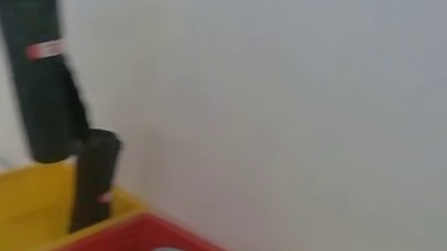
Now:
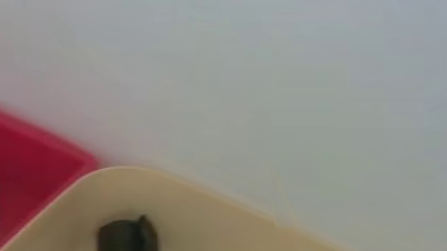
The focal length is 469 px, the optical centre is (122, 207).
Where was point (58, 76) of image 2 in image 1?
[246, 215]
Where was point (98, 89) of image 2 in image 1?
[277, 227]
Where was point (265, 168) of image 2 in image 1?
out of view
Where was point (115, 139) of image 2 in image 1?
out of view
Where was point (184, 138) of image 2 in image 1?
out of view
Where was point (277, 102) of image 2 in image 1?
out of view
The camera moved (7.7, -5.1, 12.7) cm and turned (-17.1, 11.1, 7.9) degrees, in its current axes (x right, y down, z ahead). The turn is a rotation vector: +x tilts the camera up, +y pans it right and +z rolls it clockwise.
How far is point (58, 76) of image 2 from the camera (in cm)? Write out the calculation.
Match in image 1: (246, 215)
Lens distortion: small
Without the rotation = (246, 215) rotated by (17.1, -11.1, -7.9) degrees = (145, 62)
Parallax in x = 145 - 58 = 87 px
Pixels from centre = 145 - 122 = 23 px
Depth = (focal length · move right - pixels from centre · move ahead) / parallax = (469 · 7.7 - 23 · 12.7) / 87 = (3611.3 - 292.1) / 87 = 3319.2 / 87 = 38.2 cm
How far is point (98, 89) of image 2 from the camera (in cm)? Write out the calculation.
Match in image 1: (277, 227)
Lens distortion: small
Without the rotation = (277, 227) rotated by (17.1, -11.1, -7.9) degrees = (176, 71)
Parallax in x = 176 - 98 = 78 px
Pixels from centre = 176 - 122 = 54 px
Depth = (focal length · move right - pixels from centre · move ahead) / parallax = (469 · 7.7 - 54 · 12.7) / 78 = (3611.3 - 685.8) / 78 = 2925.5 / 78 = 37.5 cm
